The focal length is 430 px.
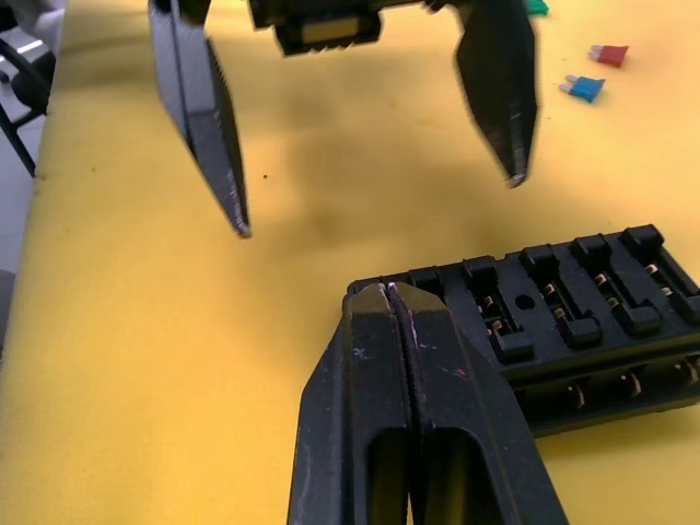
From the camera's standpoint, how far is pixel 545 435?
112 millimetres

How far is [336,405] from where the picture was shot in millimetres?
61

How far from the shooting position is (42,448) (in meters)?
0.118

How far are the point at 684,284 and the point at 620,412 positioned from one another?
0.132ft

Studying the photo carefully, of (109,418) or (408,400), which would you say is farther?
(109,418)

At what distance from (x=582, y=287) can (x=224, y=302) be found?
4.34 inches

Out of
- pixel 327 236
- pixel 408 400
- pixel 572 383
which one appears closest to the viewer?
pixel 408 400

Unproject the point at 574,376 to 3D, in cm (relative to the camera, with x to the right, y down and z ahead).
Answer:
(5.7, 3.0, 10.7)

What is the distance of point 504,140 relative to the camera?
0.438 feet

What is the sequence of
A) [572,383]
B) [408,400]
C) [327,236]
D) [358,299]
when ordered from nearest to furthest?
[408,400] → [358,299] → [572,383] → [327,236]

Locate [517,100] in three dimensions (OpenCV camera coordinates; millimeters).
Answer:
(50, -47, 127)

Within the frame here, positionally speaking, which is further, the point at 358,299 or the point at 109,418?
the point at 109,418

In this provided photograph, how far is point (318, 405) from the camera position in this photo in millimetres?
63

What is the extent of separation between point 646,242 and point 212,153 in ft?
0.413

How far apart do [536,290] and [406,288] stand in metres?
0.052

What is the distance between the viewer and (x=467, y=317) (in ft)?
0.369

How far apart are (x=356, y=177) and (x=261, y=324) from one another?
0.074 meters

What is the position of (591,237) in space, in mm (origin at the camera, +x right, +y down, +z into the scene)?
(72, -6, 127)

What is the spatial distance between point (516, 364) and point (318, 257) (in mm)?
76

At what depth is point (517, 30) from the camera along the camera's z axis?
0.126 metres

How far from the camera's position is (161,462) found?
0.378ft

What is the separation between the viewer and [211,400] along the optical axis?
4.89 inches

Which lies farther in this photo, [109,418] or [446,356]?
[109,418]
